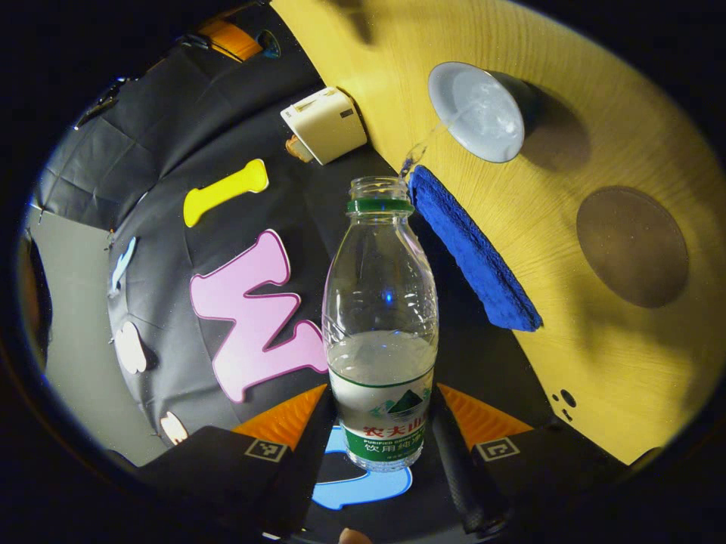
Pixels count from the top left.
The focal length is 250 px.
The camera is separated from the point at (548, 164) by 4.7 inches.
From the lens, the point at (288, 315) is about 17.6 inches away.
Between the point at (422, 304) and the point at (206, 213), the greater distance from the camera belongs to the point at (206, 213).
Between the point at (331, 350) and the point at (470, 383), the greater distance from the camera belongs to the point at (470, 383).
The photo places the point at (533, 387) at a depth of 13.8 inches.
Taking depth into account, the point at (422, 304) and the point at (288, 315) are 15.6 inches apart.
